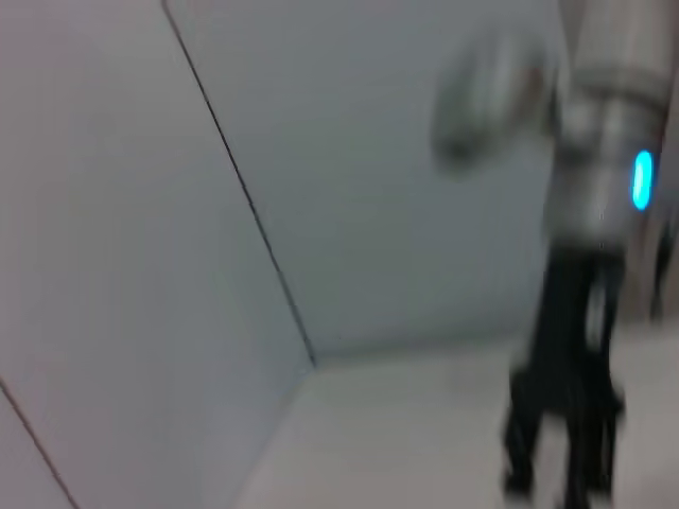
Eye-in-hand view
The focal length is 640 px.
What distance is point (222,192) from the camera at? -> 28.6 in
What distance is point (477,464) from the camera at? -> 23.1 in
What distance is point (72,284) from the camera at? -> 20.8 in
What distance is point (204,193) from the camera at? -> 27.5 in
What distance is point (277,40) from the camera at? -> 27.1 in
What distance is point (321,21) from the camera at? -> 26.4 in
